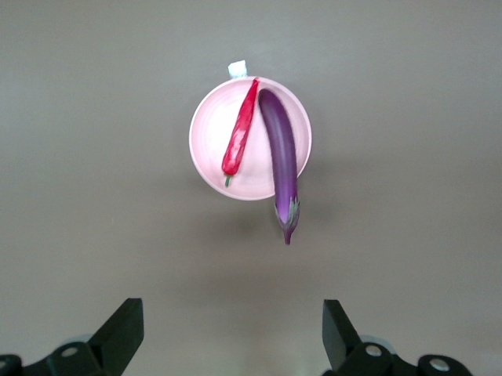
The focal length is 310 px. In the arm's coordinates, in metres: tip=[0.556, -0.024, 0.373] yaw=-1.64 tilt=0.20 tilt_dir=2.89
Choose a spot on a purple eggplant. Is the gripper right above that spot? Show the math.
Purple eggplant: at (274, 113)
Spot straight below the gripper: (255, 166)
Gap right in the image ≈ 0.033 m
Gap up in the image ≈ 0.088 m
Image right, in the arm's axes = (cos(yaw), sin(yaw)) = (cos(-1.64), sin(-1.64)) = (-0.069, -0.998)
Image up, in the arm's axes = (-sin(yaw), cos(yaw)) = (0.998, -0.069)
Move = gap right × image right + gap up × image up = 0.033 × (-0.069, -0.998) + 0.088 × (0.998, -0.069) = (0.086, -0.039) m
Target = tip + move = (0.556, -0.024) + (0.086, -0.039) = (0.642, -0.063) m
Length of the move = √(0.086² + (-0.039)²) = 0.094 m
Lined up (within 0.02 m)? 0.094 ≥ 0.02, so no
